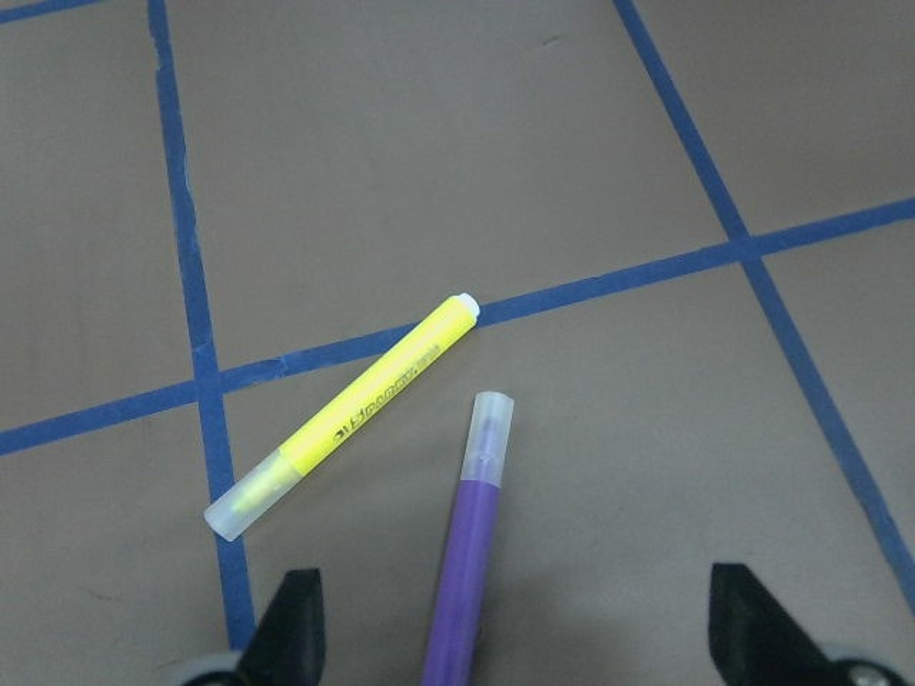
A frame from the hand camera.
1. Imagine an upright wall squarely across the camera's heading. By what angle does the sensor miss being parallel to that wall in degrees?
68°
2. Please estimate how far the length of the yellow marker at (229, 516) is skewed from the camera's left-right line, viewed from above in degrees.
42°
